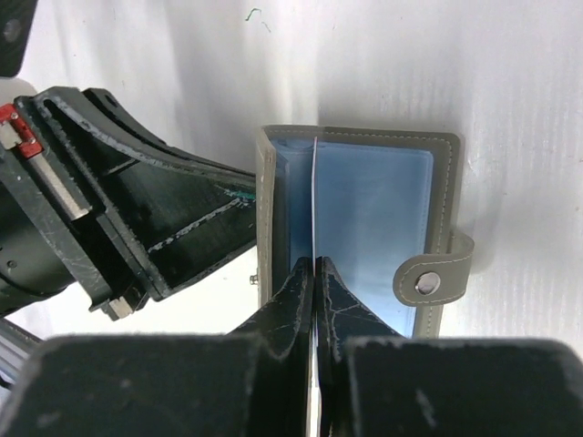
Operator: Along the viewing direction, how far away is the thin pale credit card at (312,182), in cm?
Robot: around 14.6 cm
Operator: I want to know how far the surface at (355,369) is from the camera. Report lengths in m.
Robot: around 0.032 m
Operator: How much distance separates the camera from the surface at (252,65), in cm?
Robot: around 21.2 cm
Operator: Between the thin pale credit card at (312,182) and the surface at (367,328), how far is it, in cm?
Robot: around 7.5 cm
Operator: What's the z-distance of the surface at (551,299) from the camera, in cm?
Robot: around 15.0 cm
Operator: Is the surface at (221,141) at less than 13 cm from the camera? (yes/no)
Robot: no
